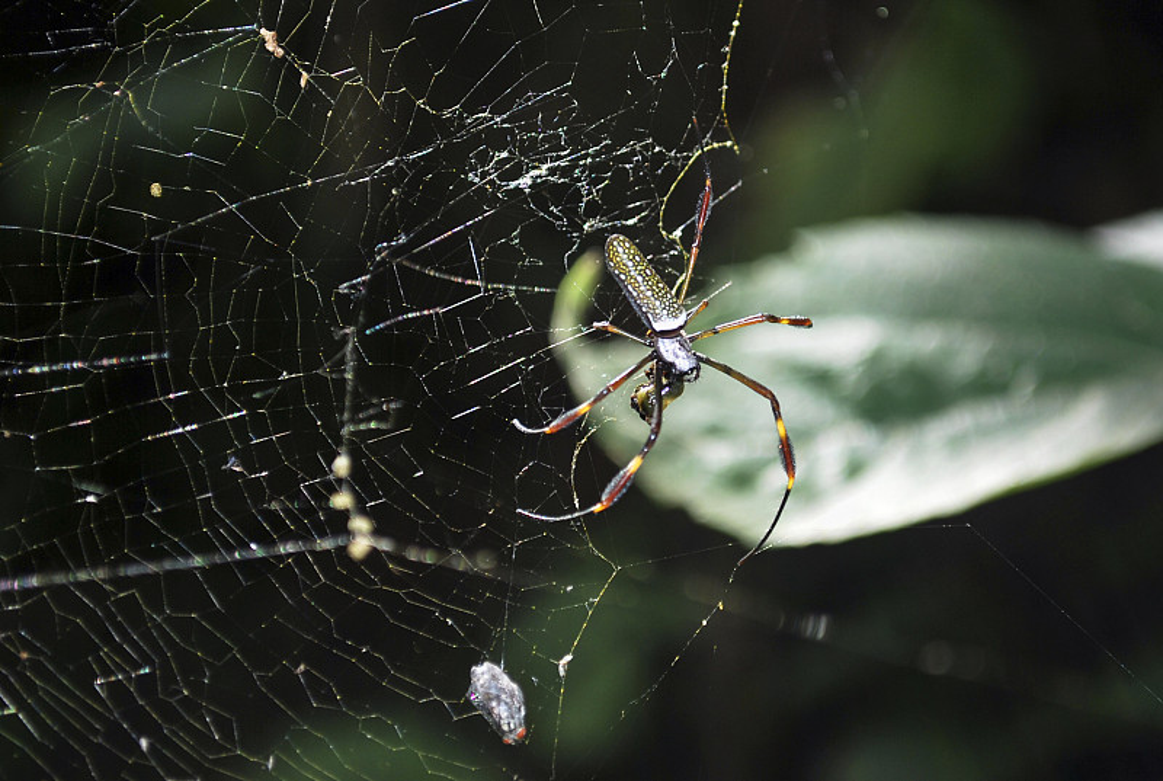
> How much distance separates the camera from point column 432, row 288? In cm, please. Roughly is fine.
~28 cm.
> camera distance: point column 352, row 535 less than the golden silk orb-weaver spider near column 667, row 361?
No.
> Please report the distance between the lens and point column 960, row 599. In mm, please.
~315 mm.
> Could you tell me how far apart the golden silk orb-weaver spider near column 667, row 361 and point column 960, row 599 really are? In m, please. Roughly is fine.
~0.13 m.
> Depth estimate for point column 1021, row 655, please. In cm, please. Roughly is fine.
~31 cm.
